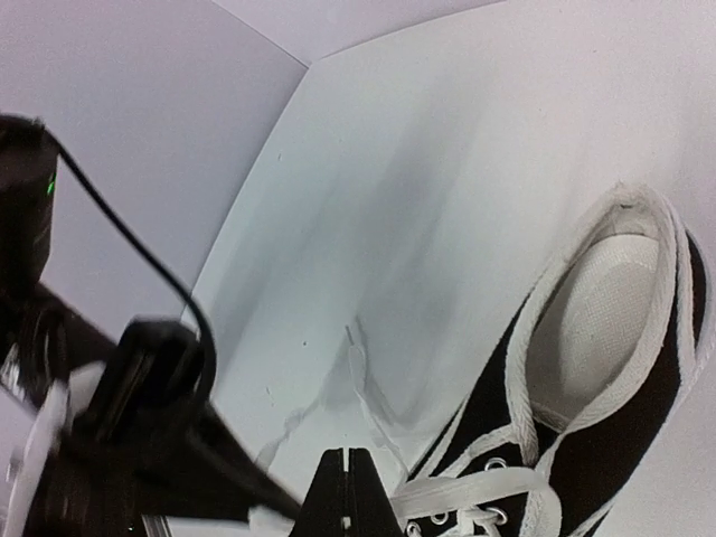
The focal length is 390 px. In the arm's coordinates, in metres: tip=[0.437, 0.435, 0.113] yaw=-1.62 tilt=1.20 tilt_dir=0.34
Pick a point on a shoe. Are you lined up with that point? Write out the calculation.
Shoe: at (604, 369)
Going straight down, the gripper lands at: (458, 466)
Error right in the image ≈ 0.058 m
Error up in the image ≈ 0.026 m
Image right, in the arm's axes = (cos(yaw), sin(yaw)) = (cos(-1.62), sin(-1.62)) = (-0.049, -0.999)
Image up, in the arm's axes = (-sin(yaw), cos(yaw)) = (0.999, -0.049)
Move = error right × image right + error up × image up = 0.058 × (-0.049, -0.999) + 0.026 × (0.999, -0.049) = (0.023, -0.059) m
Goal = tip + move = (0.437, 0.435) + (0.023, -0.059) = (0.460, 0.376) m
Length of the move = √(0.023² + (-0.059)²) = 0.063 m
Lined up (within 0.02 m)? 0.063 ≥ 0.02, so no
